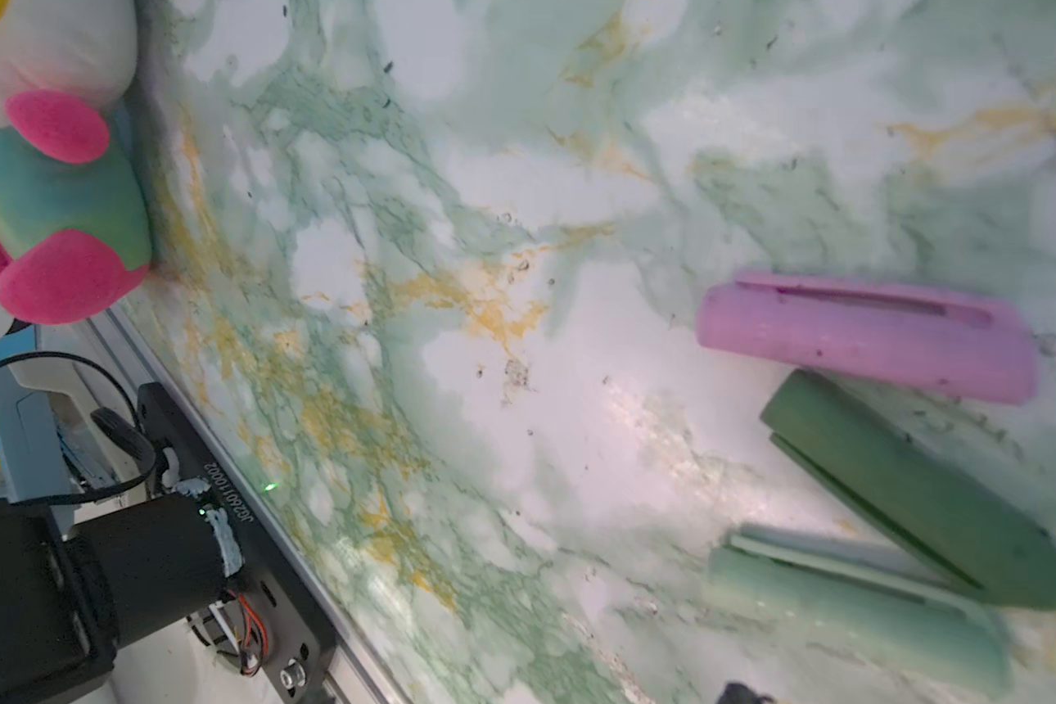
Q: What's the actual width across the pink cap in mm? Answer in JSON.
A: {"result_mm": 18}
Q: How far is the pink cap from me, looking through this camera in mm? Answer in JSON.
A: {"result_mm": 106}
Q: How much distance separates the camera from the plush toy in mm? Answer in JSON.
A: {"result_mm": 226}
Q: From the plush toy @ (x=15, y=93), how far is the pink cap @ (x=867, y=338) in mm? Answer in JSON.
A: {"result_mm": 317}
